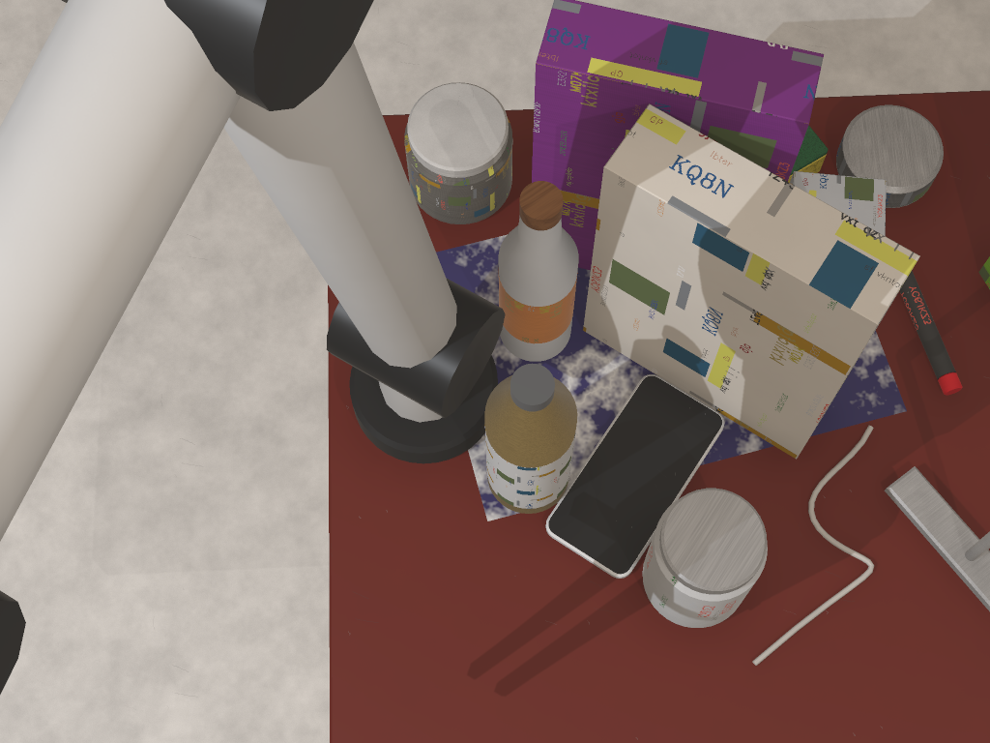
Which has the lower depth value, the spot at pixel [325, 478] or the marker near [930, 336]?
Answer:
The nearer to the camera, of the spot at pixel [325, 478] and the marker near [930, 336], is the marker near [930, 336].
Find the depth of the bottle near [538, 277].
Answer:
In camera coordinates, the bottle near [538, 277] has a depth of 109.8 centimetres.
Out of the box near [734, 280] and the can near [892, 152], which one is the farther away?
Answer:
Of the two, the box near [734, 280] and the can near [892, 152], the farther is the can.
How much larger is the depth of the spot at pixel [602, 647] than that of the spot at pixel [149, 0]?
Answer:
The depth of the spot at pixel [602, 647] minus the depth of the spot at pixel [149, 0] comes out to 63.6 centimetres.
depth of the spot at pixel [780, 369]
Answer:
Seen from the camera, the spot at pixel [780, 369] lies at a depth of 108.4 centimetres.
